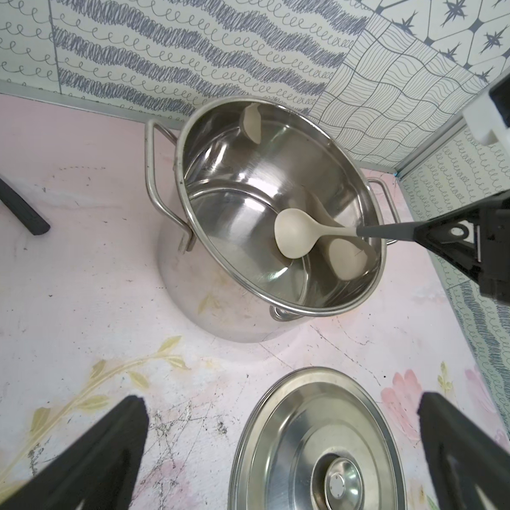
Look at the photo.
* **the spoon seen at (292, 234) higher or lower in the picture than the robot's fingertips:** higher
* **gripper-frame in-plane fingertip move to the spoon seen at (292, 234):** right 1.7 cm; down 10.5 cm
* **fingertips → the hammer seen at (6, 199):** 39.4 cm
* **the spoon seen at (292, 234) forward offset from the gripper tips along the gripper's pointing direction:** 36.8 cm
